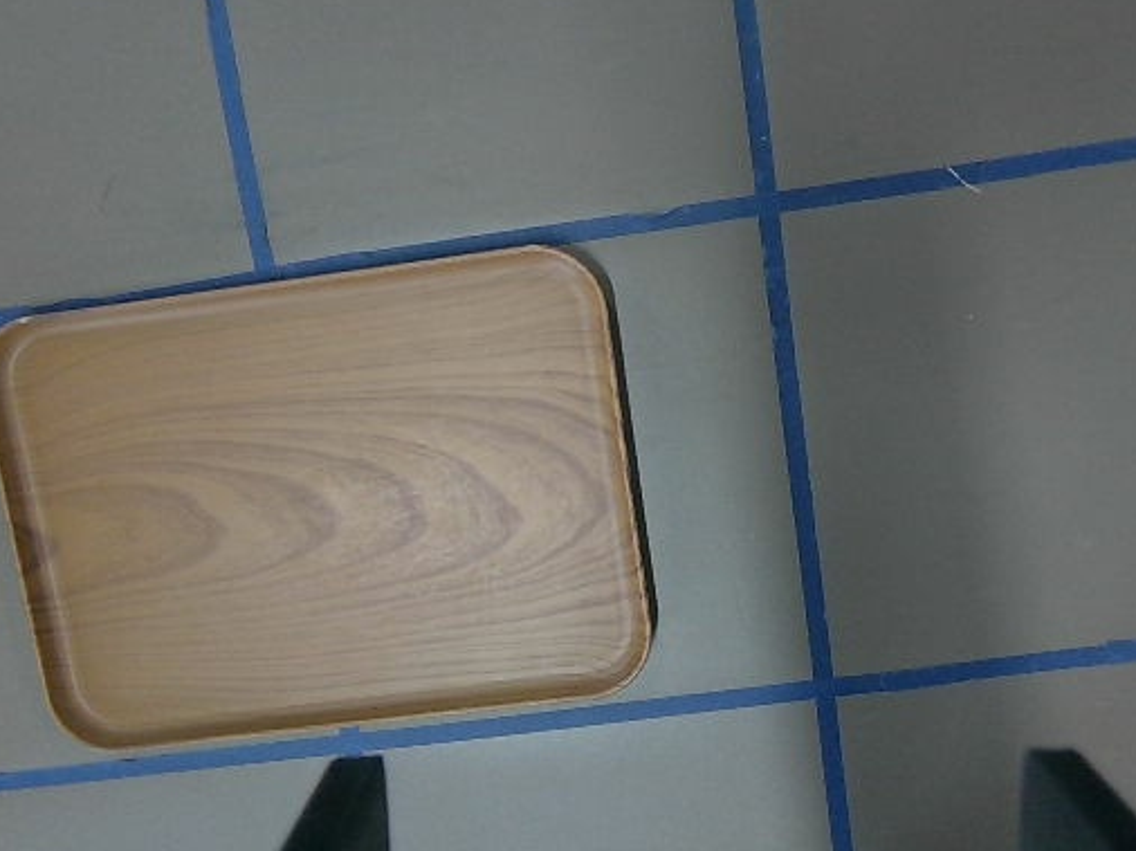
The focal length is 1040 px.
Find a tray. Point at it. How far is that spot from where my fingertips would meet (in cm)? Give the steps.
Where the fingertips would meet: at (697, 779), depth ≈ 16.0 cm
Tray: at (333, 497), depth ≈ 51.8 cm
Forward = object depth − fingertip depth = 51.8 − 16.0 = 35.8 cm
Right of the fingertips ≈ -15.3 cm
Down from the fingertips ≈ -1.2 cm
Distance = √(forward² + right² + down²) = √(35.8² + (-15.3)² + (-1.2)²) = 39.0 cm
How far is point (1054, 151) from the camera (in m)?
0.482
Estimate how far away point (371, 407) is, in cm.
51.1
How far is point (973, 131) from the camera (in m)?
0.482
